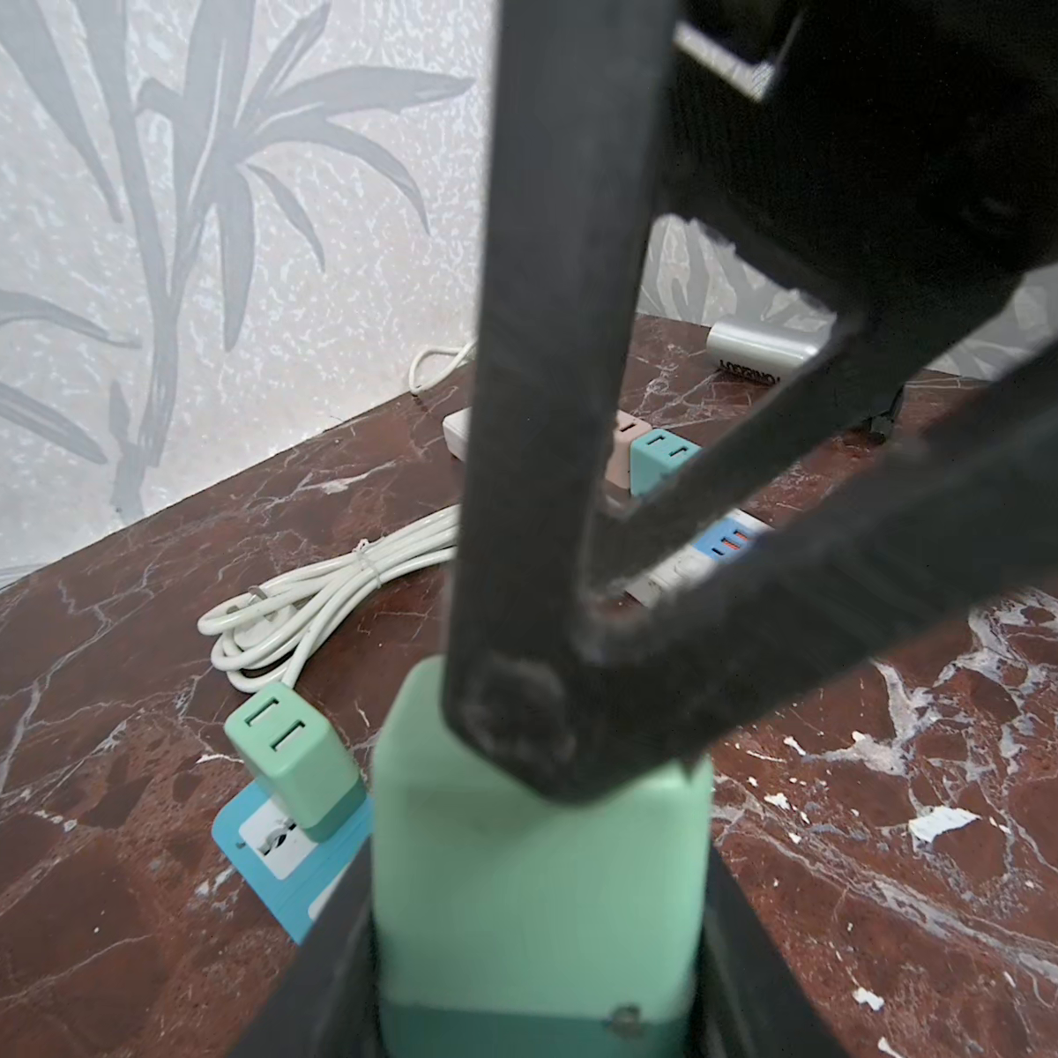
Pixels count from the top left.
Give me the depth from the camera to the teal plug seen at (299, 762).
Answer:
I'd say 21.1 centimeters.
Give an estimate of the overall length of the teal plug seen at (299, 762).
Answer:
Estimated 5.8 centimeters.
